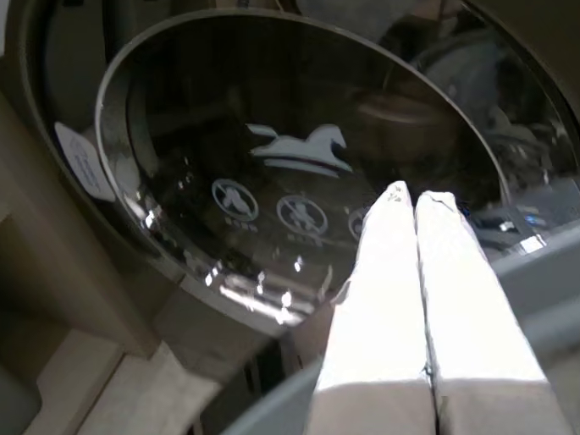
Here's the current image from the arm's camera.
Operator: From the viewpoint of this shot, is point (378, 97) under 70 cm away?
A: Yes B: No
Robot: A
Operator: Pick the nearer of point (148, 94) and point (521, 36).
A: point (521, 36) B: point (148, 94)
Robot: A
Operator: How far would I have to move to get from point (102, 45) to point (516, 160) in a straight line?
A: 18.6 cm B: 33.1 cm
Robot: B
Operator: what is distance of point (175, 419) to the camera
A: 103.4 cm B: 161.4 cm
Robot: A
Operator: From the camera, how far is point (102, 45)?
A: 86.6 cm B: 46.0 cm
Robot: B
